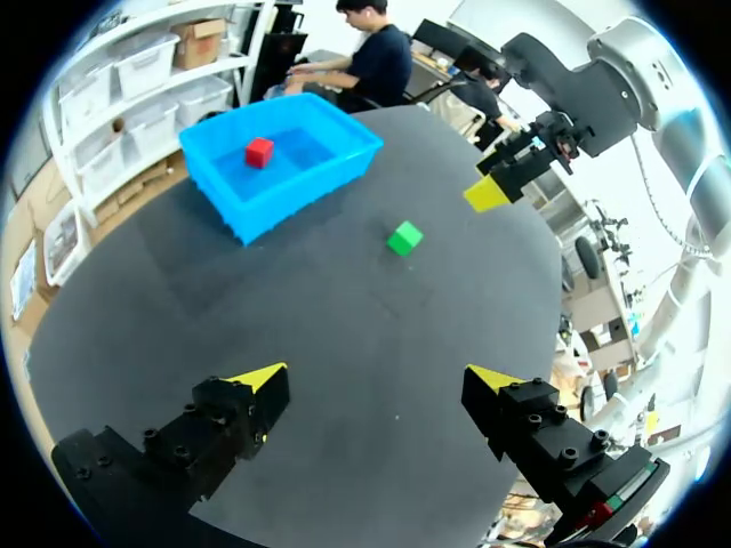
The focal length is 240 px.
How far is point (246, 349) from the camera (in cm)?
19.3
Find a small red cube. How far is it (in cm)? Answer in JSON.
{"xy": [259, 151], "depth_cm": 25.5}
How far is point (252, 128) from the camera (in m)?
0.266
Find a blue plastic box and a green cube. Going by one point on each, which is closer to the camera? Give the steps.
Blue plastic box: at (326, 148), depth ≈ 34.6 cm
Green cube: at (407, 236), depth ≈ 29.8 cm
Compare the depths: 29.8 < 34.6
Closer to the camera: green cube
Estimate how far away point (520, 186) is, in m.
0.141
